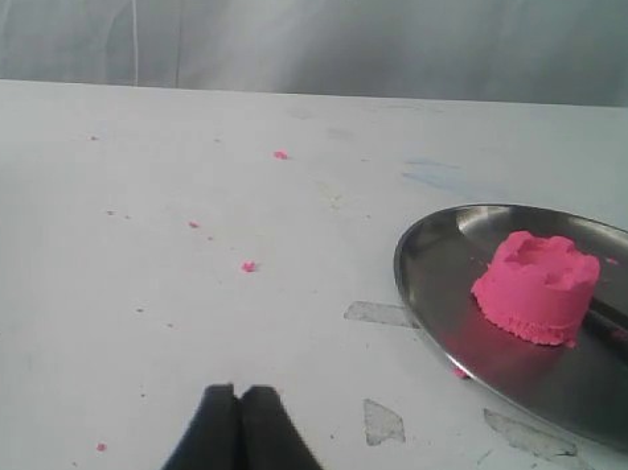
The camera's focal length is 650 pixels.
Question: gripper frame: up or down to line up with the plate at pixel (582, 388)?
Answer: down

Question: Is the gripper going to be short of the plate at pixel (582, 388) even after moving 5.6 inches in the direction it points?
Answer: yes

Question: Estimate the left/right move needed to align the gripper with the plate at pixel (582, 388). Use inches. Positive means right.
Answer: 7.9

